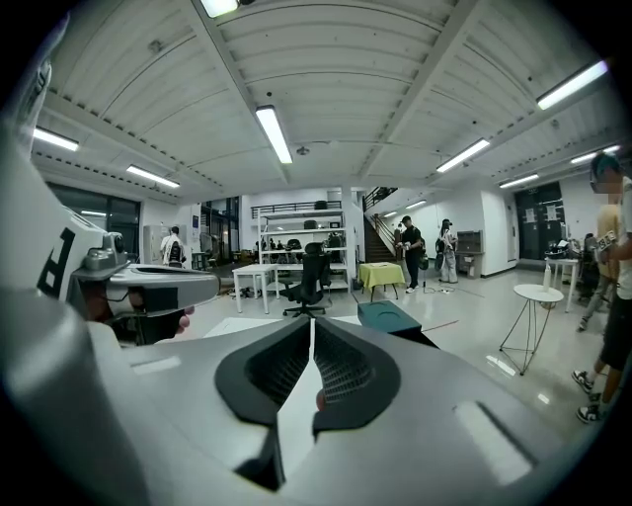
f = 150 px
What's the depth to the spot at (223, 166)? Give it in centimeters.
approx. 269 centimeters

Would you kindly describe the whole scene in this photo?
This is a wide, fisheye view of a bright indoor workspace with a pale ceiling and strip lights. Several people are standing around the room, among tables, shelving and other furniture. Smooth grey and black equipment fills the foreground.

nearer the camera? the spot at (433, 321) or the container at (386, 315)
the container at (386, 315)

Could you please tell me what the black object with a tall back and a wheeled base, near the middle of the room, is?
An office chair.

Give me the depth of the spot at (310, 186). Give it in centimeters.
approx. 378 centimeters

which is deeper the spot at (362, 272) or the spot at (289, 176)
the spot at (289, 176)

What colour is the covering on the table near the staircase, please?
The table covering is yellow-green.

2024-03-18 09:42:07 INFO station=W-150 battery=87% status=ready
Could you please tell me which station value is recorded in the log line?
W-150

